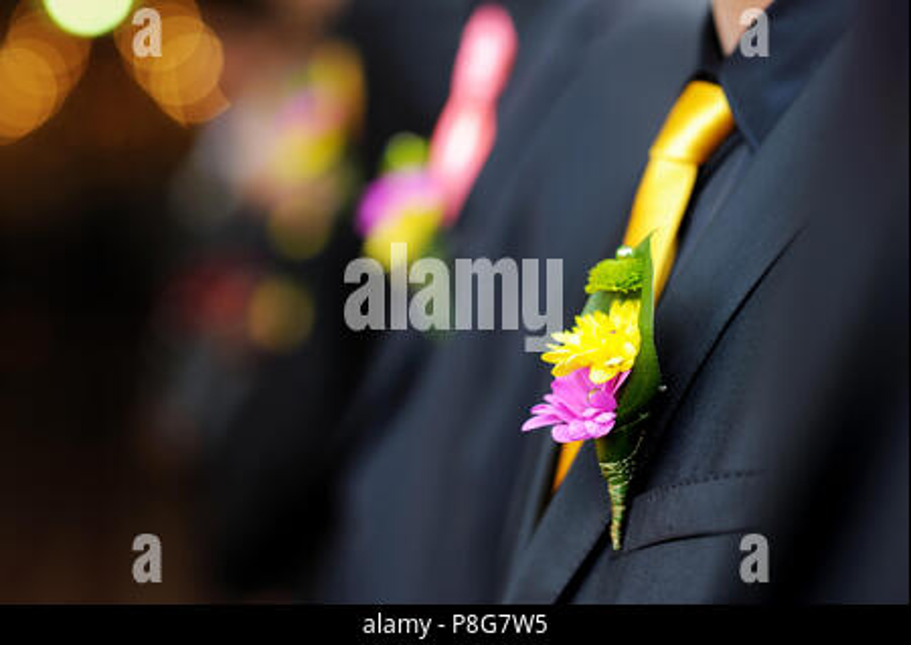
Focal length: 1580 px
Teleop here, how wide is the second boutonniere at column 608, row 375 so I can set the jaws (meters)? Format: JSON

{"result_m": 0.045}

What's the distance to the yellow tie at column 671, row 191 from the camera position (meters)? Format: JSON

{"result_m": 0.689}

